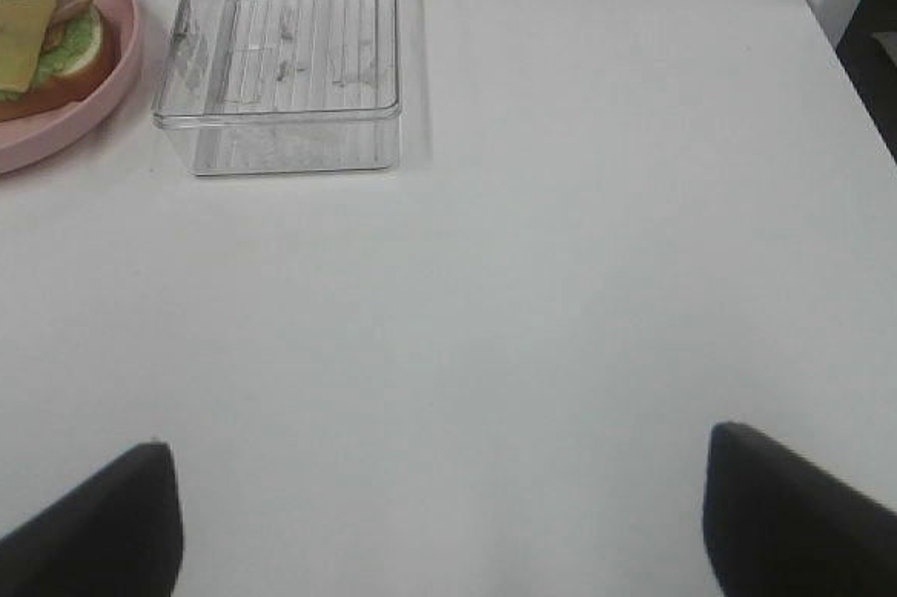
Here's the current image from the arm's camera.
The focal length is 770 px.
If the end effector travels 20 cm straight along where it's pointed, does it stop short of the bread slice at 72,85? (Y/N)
Y
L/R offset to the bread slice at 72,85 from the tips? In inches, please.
left 8.3 in
